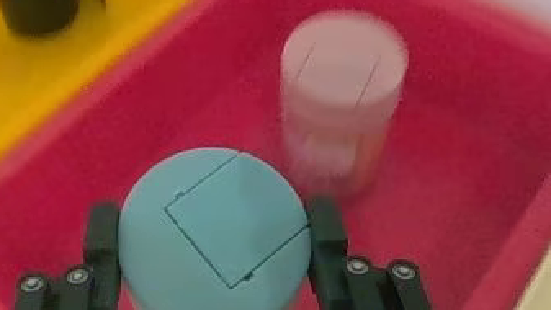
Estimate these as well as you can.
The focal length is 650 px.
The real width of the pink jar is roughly 5 centimeters.
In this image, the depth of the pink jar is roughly 26 centimeters.
